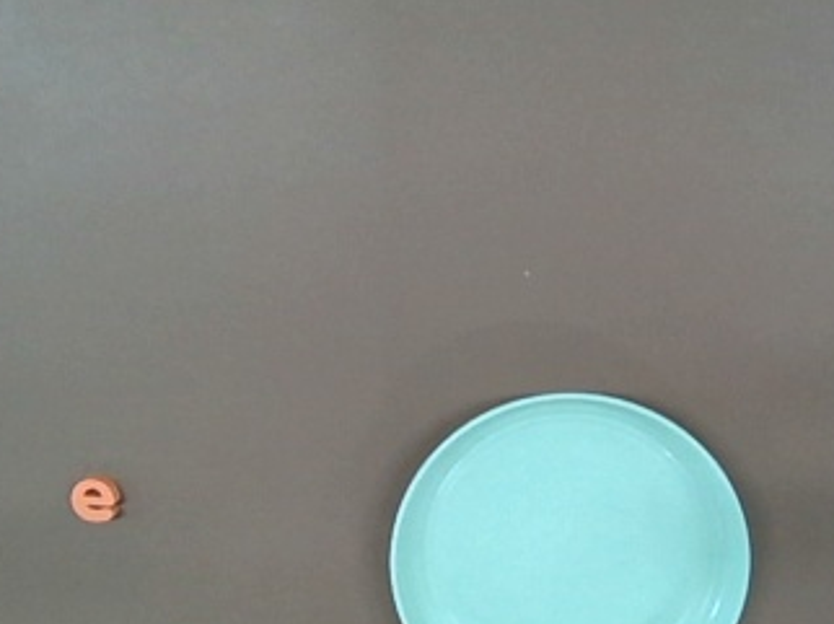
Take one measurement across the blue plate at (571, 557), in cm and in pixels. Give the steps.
Physical size ~ 19.7 cm
Edges: (392, 561), (749, 561)
Size in the image = 749 - 392 = 357 px
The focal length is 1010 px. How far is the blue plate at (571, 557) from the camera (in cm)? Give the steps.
Depth = focal length * physical size / size in the image = 1010 * 19.7 / 357 = 55.7 cm
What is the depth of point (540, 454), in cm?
55.9
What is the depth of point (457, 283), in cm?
54.5
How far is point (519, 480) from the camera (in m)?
0.563
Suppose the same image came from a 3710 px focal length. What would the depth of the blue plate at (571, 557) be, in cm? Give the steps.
Depth = focal length * physical size / size in the image = 3710 * 19.7 / 357 = 204.7 cm
